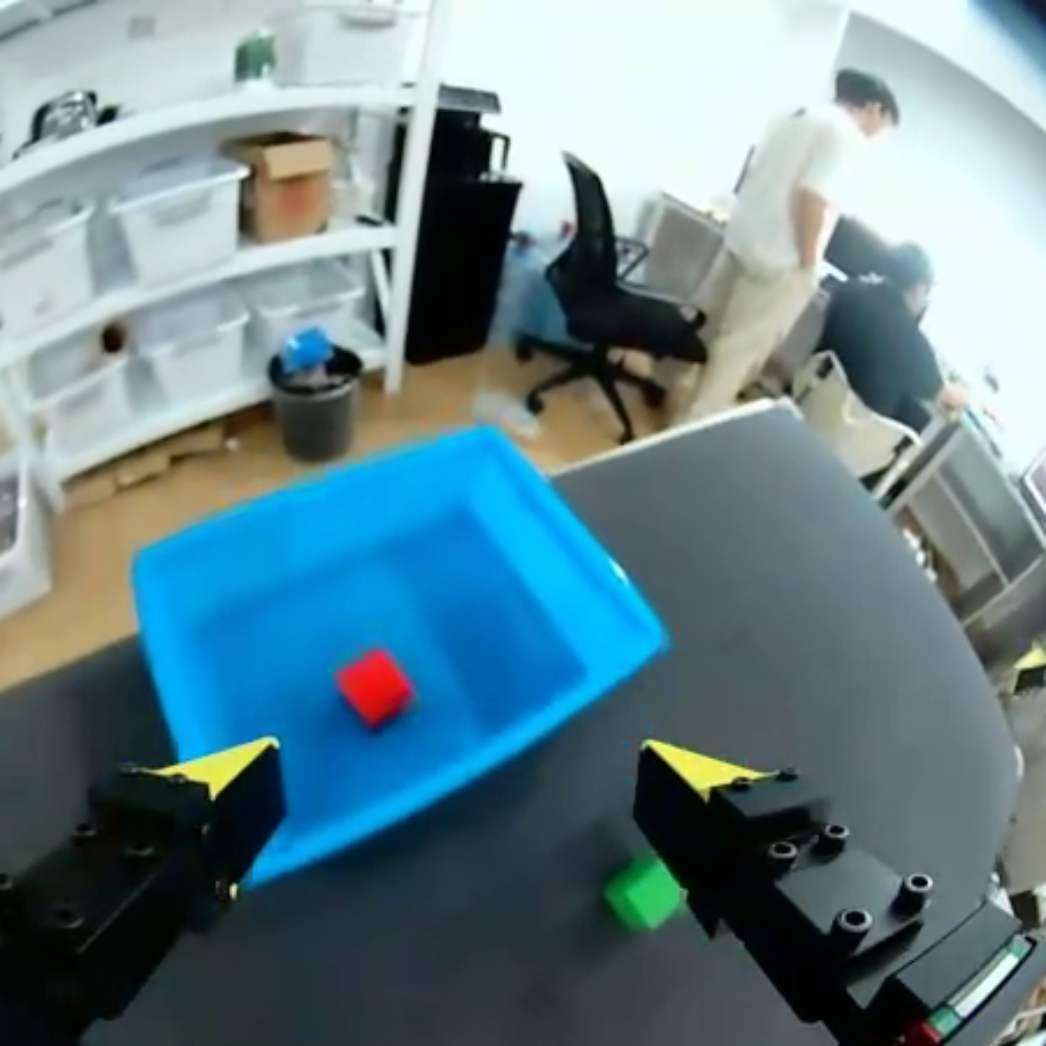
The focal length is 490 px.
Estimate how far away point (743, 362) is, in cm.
127.1
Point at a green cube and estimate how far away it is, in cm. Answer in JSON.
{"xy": [643, 891], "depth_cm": 19.9}
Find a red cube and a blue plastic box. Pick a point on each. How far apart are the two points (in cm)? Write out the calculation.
Red cube: at (376, 687), depth ≈ 23.7 cm
Blue plastic box: at (247, 611), depth ≈ 27.4 cm
Difference in the image plane ≈ 9.3 cm
Depth difference = 27.4 − 23.7 = 3.7 cm
Total distance = √(difference in the image plane² + depth difference²) = √(9.3² + 3.7²) = 10.0 cm
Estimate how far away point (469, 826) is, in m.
0.23
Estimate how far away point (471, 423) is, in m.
1.49
